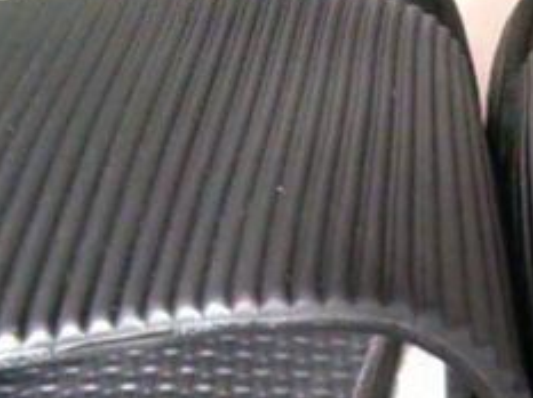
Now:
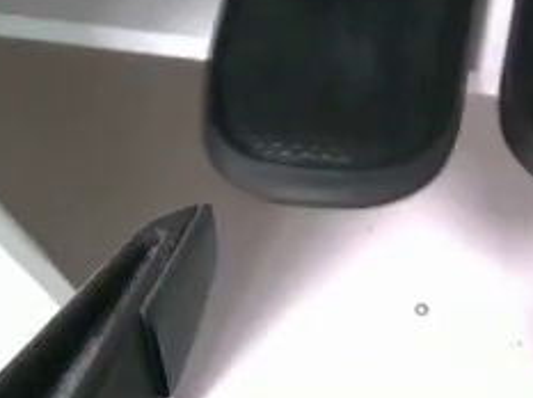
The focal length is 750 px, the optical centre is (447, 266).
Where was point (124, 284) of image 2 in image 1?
on the gripper
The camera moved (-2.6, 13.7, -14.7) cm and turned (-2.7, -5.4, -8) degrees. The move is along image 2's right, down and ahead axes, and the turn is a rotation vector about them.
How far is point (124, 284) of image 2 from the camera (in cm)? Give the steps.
In image 1: it moves with the camera, so can't triangulate
Depth: about 10.2 cm
